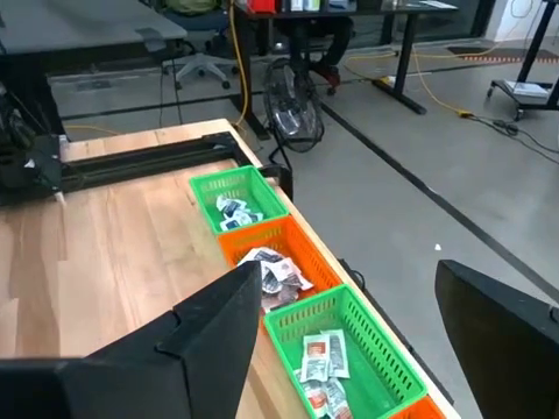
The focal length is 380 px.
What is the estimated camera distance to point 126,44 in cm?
94.9

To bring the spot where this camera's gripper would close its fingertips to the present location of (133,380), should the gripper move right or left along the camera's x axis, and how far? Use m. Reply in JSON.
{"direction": "left", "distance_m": 0.040}

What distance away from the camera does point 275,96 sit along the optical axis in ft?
7.347

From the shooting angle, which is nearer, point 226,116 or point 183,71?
point 226,116

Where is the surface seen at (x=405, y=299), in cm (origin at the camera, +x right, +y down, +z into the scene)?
(53.0, 37.7, 153.2)

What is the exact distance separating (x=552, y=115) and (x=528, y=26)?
2.016 metres

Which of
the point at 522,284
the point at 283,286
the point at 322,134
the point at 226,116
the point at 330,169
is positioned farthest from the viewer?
the point at 226,116

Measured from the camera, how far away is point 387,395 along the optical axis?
0.396 m

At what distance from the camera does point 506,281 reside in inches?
63.20

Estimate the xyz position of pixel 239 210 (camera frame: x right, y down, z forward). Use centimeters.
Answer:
(-6.4, 0.1, 63.4)

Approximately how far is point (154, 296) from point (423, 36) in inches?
193.36

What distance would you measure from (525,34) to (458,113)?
239.1 cm

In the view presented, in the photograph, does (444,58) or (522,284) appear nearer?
(522,284)

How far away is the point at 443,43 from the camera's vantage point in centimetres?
448.7

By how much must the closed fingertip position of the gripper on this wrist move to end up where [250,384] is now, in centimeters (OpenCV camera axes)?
(-5.2, 17.3, 31.0)

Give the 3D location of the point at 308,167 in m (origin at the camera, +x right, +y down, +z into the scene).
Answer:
(0.182, -0.263, 2.333)

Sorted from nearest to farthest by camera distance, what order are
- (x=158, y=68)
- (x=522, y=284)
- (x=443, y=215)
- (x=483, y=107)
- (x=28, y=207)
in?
(x=28, y=207), (x=522, y=284), (x=443, y=215), (x=483, y=107), (x=158, y=68)

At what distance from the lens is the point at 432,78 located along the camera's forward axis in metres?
3.586

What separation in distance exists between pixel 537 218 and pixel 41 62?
2265 mm

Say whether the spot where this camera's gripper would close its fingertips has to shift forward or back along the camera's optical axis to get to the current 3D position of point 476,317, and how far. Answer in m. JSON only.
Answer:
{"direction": "back", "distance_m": 0.028}

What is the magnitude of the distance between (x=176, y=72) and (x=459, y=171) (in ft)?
8.001

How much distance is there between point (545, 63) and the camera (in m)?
3.667

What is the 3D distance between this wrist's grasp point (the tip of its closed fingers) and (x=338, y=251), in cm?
168.0

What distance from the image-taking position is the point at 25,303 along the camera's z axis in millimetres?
507

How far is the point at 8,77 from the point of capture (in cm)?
85.7

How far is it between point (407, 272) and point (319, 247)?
120.7 centimetres

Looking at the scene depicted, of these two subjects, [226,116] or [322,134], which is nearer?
[322,134]
